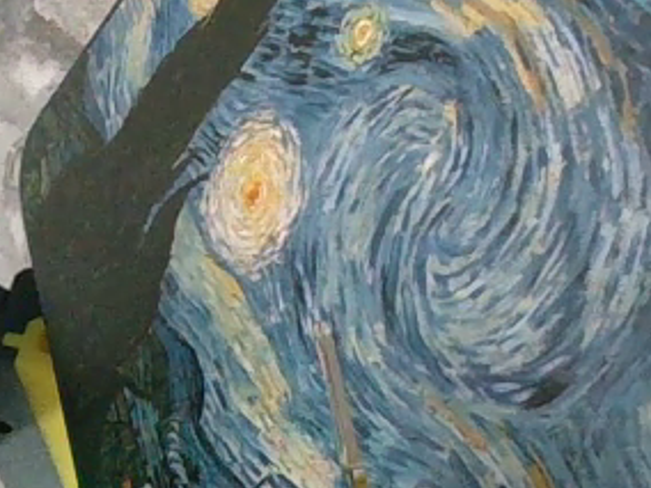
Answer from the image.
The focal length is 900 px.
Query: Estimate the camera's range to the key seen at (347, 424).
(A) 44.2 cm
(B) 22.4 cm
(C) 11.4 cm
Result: (C)
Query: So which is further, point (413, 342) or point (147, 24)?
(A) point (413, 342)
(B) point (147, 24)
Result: (B)
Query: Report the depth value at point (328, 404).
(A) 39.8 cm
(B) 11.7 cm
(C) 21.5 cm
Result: (B)
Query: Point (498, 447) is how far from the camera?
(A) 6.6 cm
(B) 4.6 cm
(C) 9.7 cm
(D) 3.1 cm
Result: (C)
